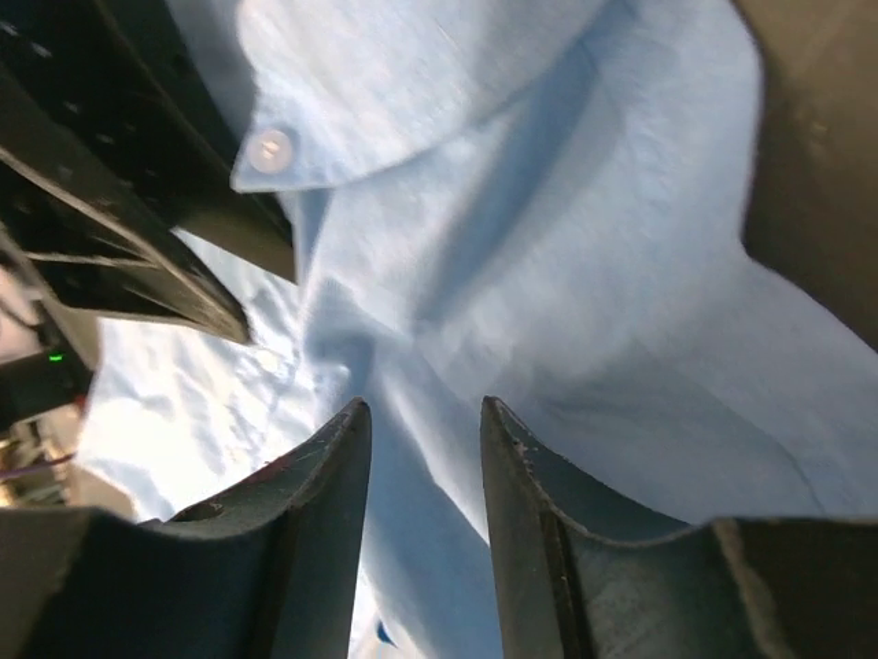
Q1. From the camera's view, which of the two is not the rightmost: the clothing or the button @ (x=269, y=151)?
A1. the button

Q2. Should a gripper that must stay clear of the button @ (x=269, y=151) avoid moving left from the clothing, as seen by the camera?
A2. yes

